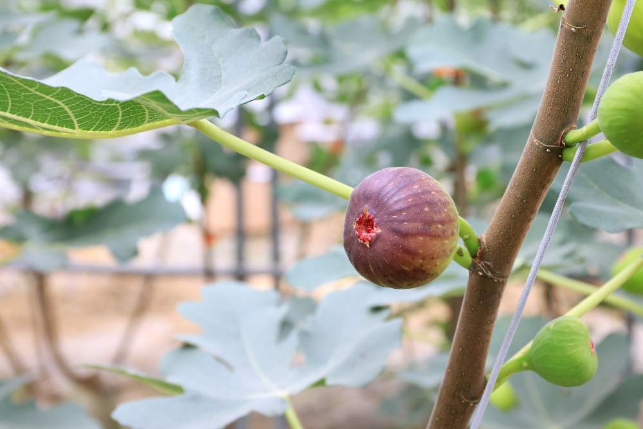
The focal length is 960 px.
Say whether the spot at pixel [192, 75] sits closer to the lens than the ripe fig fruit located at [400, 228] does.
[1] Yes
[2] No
2
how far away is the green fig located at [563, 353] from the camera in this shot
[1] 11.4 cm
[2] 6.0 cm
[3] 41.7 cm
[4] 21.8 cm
3
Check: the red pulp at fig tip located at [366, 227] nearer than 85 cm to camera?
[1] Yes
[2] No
1
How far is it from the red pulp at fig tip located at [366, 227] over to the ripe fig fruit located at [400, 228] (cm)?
1.7 cm.
